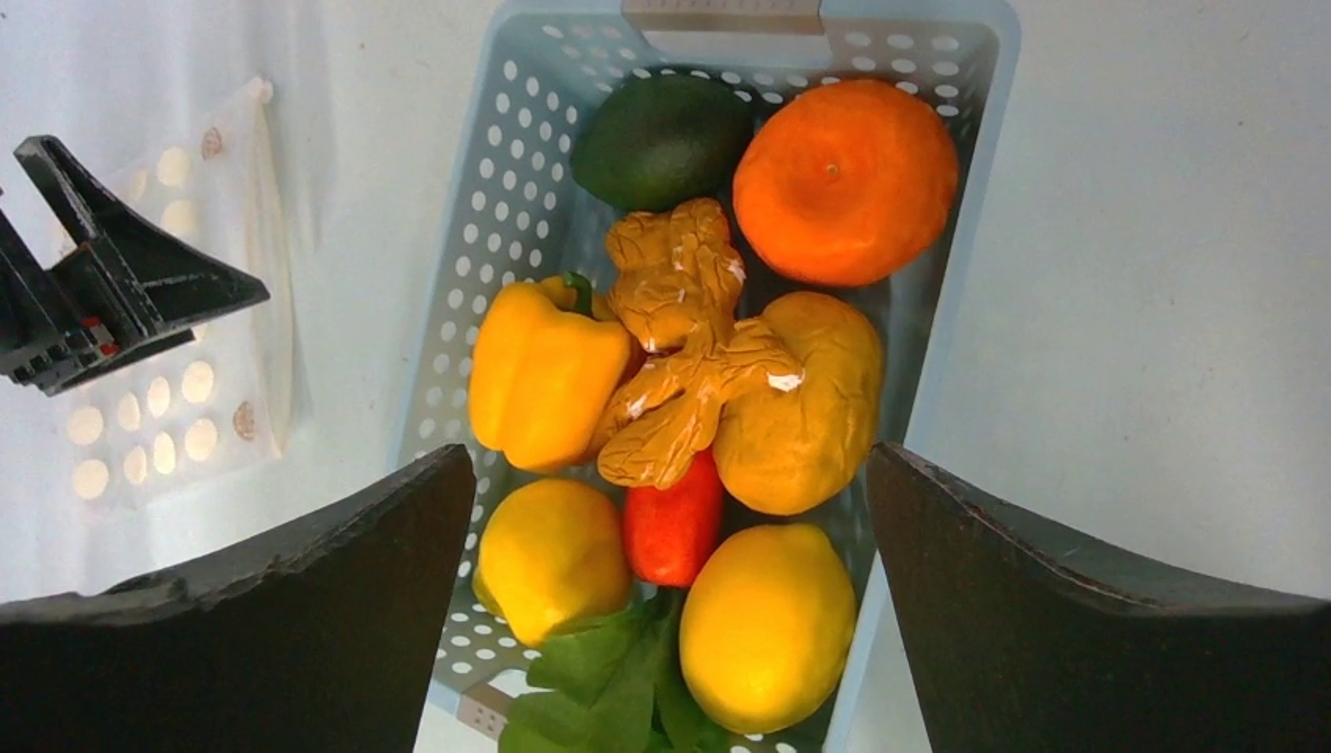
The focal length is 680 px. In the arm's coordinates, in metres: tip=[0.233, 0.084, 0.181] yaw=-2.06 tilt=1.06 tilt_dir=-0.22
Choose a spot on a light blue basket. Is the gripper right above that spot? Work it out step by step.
Light blue basket: pixel (565, 46)
Going straight down, the gripper lands at: (795, 456)
Offset right in the picture: about -0.093 m
Offset up in the picture: about 0.177 m
Picture right, in the arm's axes = (cos(yaw), sin(yaw)) = (cos(-2.06), sin(-2.06)) = (-0.470, -0.883)
Picture up, in the arm's axes = (-sin(yaw), cos(yaw)) = (0.883, -0.470)
Move = offset right * picture right + offset up * picture up = -0.093 * (-0.470, -0.883) + 0.177 * (0.883, -0.470) = (0.200, -0.001) m
Target = tip + move = (0.233, 0.084) + (0.200, -0.001) = (0.433, 0.083) m
Distance to move = sqrt(0.200^2 + (-0.001)^2) = 0.200 m
Lined up (within 0.02 m)? 0.200 >= 0.02, so no
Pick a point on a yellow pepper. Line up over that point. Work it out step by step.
Yellow pepper: pixel (551, 356)
Going straight down, the gripper lands at: (795, 456)
Offset right in the picture: about -0.096 m
Offset up in the picture: about 0.040 m
Picture right, in the arm's axes = (cos(yaw), sin(yaw)) = (cos(-2.06), sin(-2.06)) = (-0.470, -0.883)
Picture up, in the arm's axes = (-sin(yaw), cos(yaw)) = (0.883, -0.470)
Move = offset right * picture right + offset up * picture up = -0.096 * (-0.470, -0.883) + 0.040 * (0.883, -0.470) = (0.080, 0.066) m
Target = tip + move = (0.233, 0.084) + (0.080, 0.066) = (0.313, 0.150) m
Distance to move = sqrt(0.080^2 + 0.066^2) = 0.104 m
Lined up before moving (within 0.02 m)? 0.104 >= 0.02, so no
